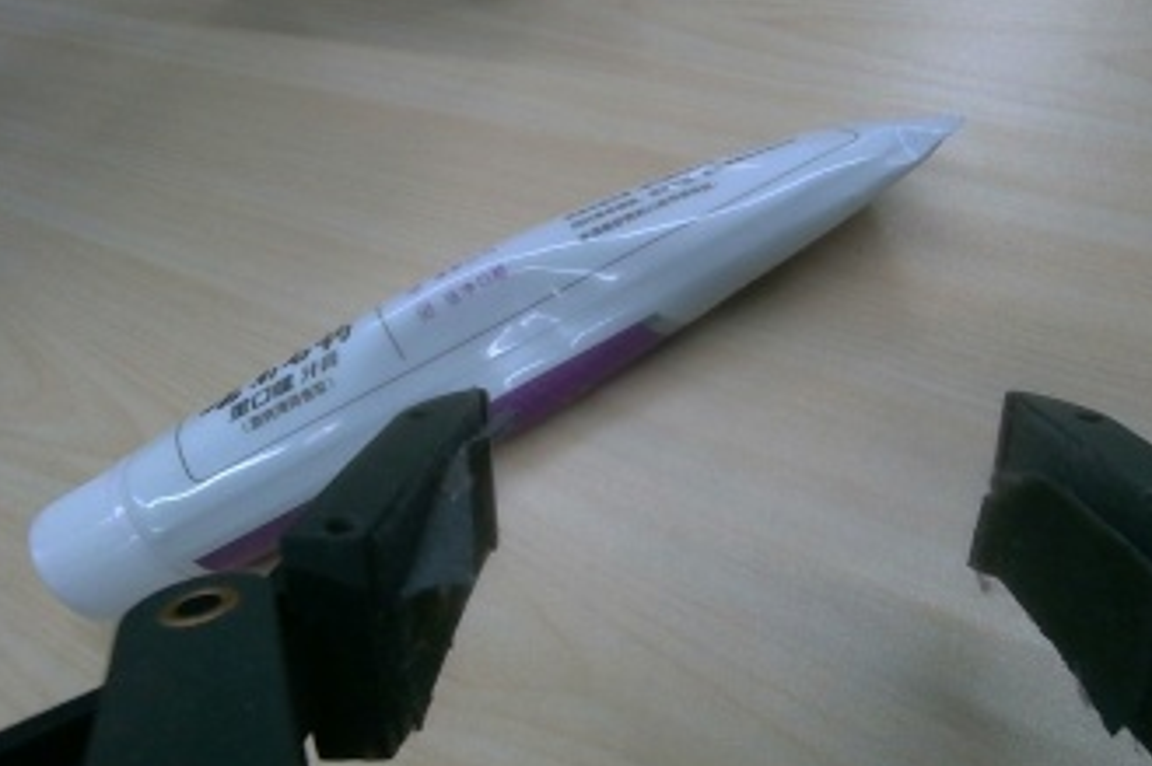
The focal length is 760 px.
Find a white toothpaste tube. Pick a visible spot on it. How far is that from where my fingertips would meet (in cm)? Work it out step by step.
Where the fingertips would meet: pixel (730, 443), depth ~ 11.2 cm
White toothpaste tube: pixel (530, 320), depth ~ 15.3 cm
Forward = object depth - fingertip depth = 15.3 - 11.2 = 4.1 cm
Right of the fingertips ~ -3.7 cm
Down from the fingertips ~ -2.2 cm
Distance = sqrt(forward**2 + right**2 + down**2) = sqrt(4.1**2 + (-3.7)**2 + (-2.2)**2) = 5.9 cm
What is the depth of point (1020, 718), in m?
0.120
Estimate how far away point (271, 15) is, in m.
0.289
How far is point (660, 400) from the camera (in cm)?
16.4
